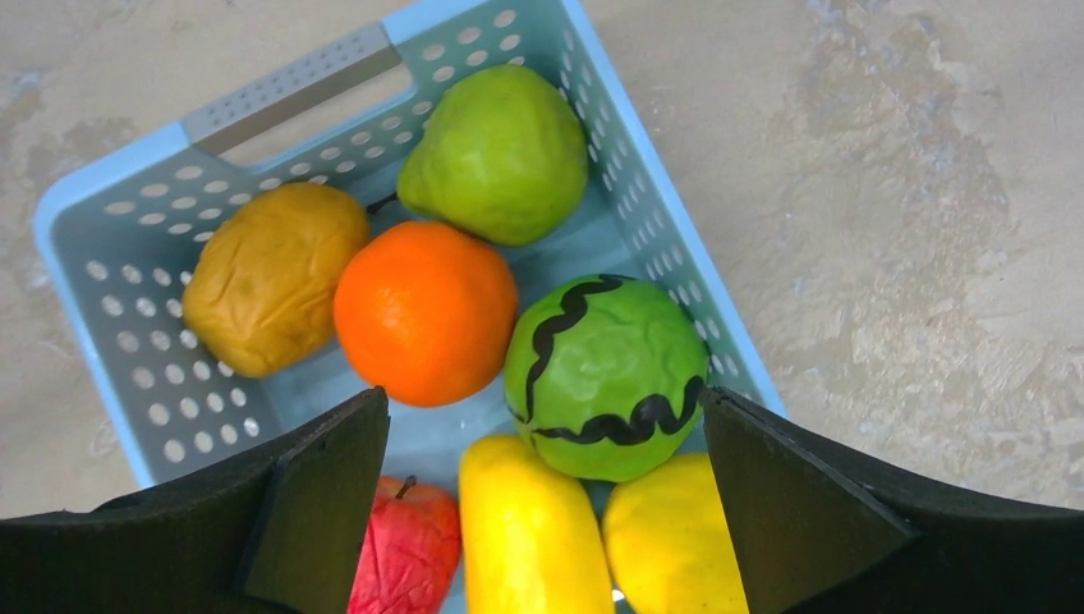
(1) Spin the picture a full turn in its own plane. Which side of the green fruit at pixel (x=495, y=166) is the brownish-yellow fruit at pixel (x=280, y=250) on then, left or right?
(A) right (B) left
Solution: (B) left
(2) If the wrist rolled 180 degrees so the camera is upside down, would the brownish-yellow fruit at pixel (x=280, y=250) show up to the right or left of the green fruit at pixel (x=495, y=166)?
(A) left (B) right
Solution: (B) right
